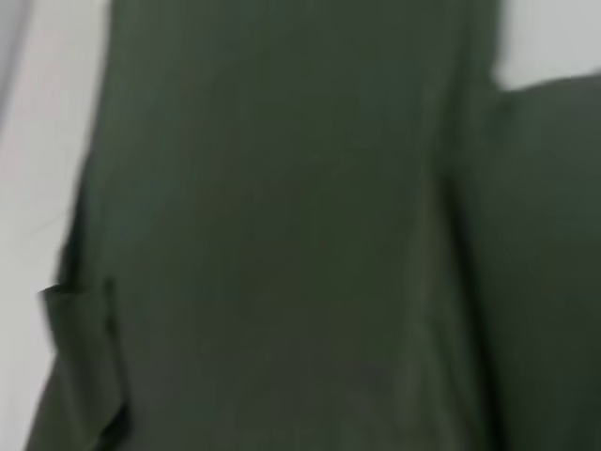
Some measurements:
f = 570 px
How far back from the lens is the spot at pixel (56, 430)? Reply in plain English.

Seen from the camera, the spot at pixel (56, 430) lies at a depth of 53.6 cm.

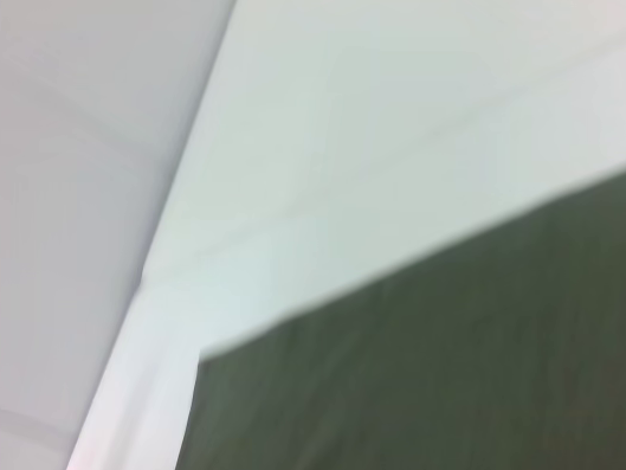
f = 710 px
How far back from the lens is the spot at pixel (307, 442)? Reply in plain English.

Seen from the camera, the spot at pixel (307, 442) lies at a depth of 48.1 cm.

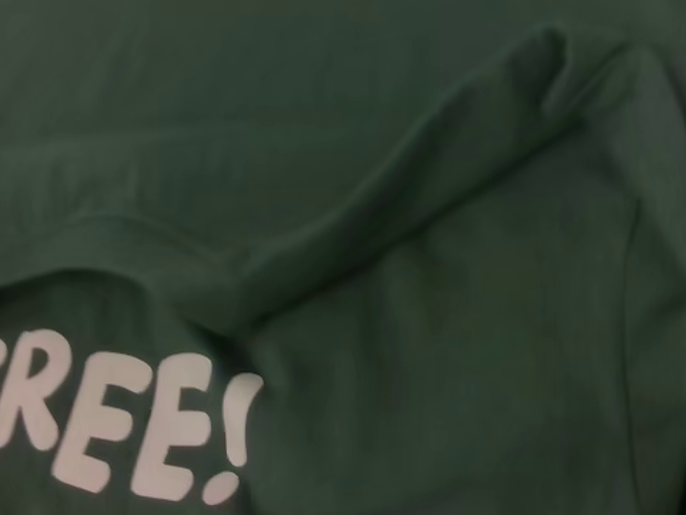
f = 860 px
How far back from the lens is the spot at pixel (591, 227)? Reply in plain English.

Seen from the camera, the spot at pixel (591, 227) lies at a depth of 27.2 cm.

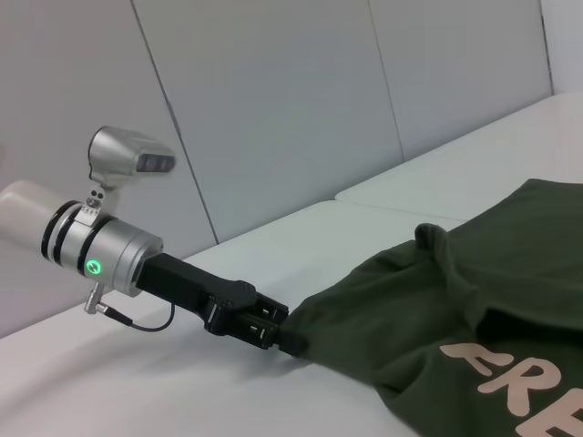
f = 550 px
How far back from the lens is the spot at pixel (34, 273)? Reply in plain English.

Seen from the camera, the spot at pixel (34, 273) lies at a depth of 76.3 cm.

